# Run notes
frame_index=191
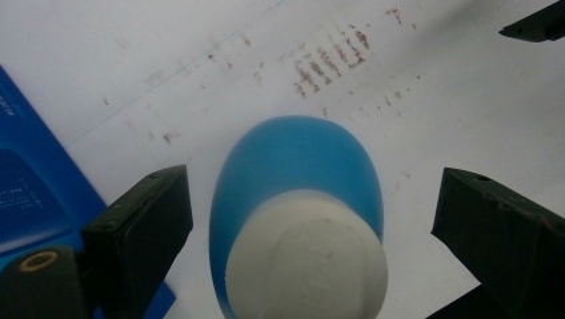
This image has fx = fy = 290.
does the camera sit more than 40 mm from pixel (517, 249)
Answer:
yes
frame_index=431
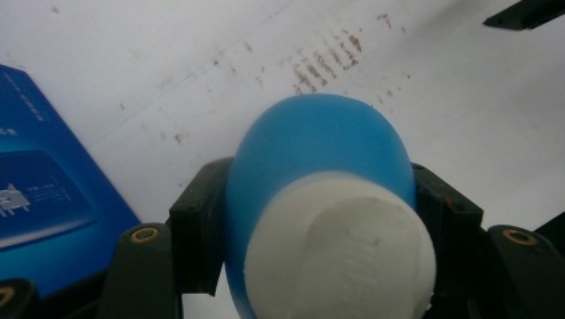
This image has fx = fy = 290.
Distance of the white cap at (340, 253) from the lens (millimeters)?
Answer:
55 mm from the camera.
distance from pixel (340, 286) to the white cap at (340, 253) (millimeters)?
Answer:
Approximately 6 mm.
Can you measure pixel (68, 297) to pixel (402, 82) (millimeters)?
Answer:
It comes to 269 mm.
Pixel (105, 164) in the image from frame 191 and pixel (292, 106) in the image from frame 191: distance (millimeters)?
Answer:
Just about 163 mm.
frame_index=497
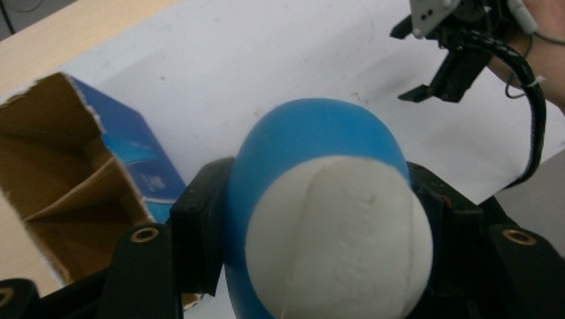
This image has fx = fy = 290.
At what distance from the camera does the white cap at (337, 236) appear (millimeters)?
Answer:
It's about 56 mm away.
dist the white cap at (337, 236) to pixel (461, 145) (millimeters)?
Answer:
It comes to 474 mm.
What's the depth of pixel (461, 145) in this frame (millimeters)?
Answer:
446 mm or so.
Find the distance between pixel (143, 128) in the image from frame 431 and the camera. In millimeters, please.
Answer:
About 262 mm.
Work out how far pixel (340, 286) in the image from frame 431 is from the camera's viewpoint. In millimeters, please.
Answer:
It's roughly 55 mm from the lens.
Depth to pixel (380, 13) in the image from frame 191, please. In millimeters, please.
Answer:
Depth: 235 mm.
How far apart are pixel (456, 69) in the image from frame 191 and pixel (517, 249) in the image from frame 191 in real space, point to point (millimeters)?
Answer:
approx 218 mm
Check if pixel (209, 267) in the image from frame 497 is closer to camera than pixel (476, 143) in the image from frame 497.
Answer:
yes
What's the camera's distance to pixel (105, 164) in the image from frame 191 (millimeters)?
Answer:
That's 240 mm.
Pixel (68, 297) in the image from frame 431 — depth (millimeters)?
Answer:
Roughly 61 mm.
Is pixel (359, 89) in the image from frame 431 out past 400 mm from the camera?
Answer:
no
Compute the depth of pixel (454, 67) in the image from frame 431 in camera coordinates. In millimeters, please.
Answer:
It's roughly 258 mm from the lens.
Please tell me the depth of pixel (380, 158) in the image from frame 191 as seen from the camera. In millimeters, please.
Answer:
I'd say 246 mm.
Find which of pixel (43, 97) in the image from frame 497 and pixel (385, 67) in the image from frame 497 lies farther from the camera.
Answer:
Looks like pixel (385, 67) in the image from frame 497.
